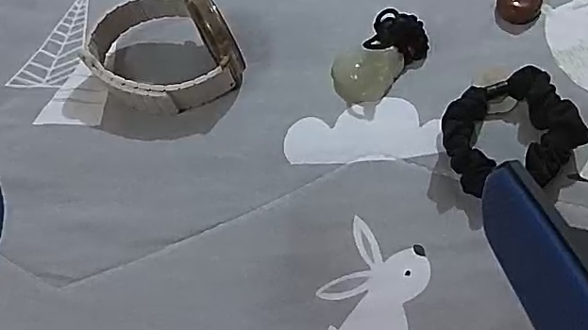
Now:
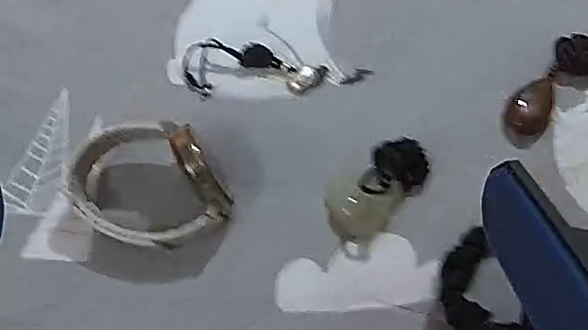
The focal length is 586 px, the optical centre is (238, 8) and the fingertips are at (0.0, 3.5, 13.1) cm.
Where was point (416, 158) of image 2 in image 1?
[416, 31]
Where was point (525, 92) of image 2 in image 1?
out of view
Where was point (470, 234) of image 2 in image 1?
[470, 92]
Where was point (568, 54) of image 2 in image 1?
out of view
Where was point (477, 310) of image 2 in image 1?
[481, 159]
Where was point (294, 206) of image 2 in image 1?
[301, 75]
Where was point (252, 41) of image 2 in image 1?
out of view
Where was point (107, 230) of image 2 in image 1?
[122, 85]
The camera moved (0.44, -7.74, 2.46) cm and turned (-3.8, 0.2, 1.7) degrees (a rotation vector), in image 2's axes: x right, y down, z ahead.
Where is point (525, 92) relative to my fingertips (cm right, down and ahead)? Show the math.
In image 1: out of view, so can't triangulate
Depth ~ 26.6 cm
Right of the camera ~ 14.4 cm
Down from the camera ~ 4.2 cm
From the fingertips = (right, down, depth) - fingertips = (14.4, 4.2, 26.6) - (0.0, 3.5, 13.1) = (14.4, 0.7, 13.5) cm
Would closing now pinch that exact spot? no
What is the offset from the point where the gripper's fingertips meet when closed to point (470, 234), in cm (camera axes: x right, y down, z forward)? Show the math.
In image 1: (470, 92)
Lens distortion: too large to triangulate
Depth ~ 22.0 cm
Right of the camera ~ 9.8 cm
Down from the camera ~ 9.5 cm
From the fingertips = (right, down, depth) - fingertips = (9.8, 9.5, 22.0) - (0.0, 3.5, 13.1) = (9.8, 6.0, 8.9) cm
Would closing now pinch that exact spot? no
